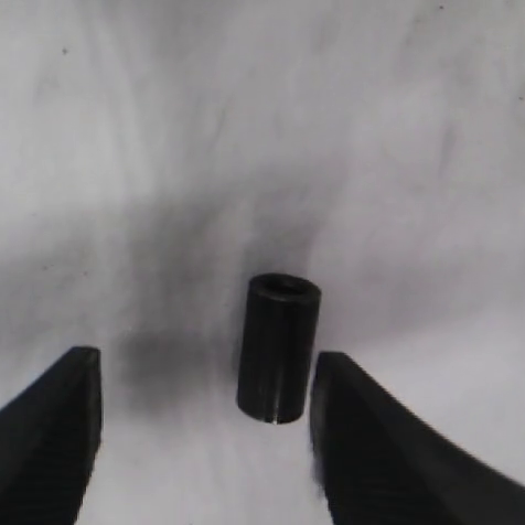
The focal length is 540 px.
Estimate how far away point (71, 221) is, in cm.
12.2
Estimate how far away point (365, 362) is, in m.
0.152
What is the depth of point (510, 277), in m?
0.154
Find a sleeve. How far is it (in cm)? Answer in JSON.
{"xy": [279, 347], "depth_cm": 12.8}
